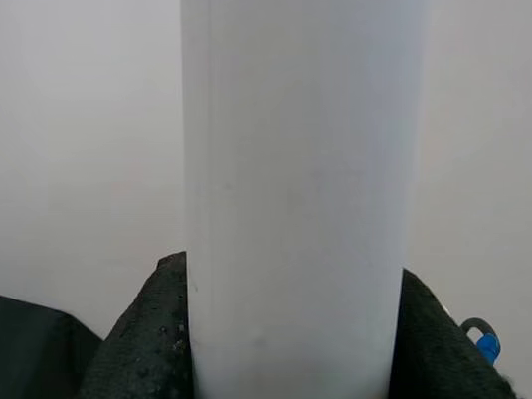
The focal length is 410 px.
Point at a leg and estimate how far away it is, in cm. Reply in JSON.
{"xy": [298, 241], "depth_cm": 5.5}
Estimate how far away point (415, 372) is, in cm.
6.2
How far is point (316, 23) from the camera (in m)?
0.052
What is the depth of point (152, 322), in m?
0.065
